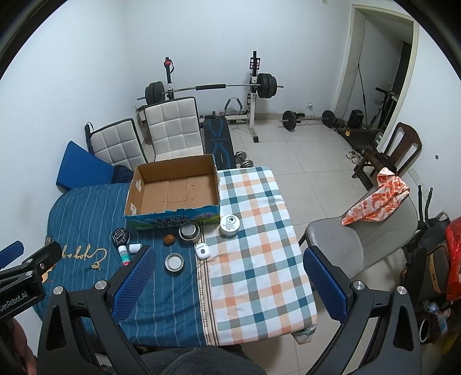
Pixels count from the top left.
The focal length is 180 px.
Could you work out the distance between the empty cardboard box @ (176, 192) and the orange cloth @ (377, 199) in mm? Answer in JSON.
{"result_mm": 1019}
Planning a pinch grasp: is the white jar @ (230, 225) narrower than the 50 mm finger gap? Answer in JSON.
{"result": false}
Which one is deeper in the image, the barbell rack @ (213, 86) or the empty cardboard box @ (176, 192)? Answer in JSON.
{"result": "barbell rack"}
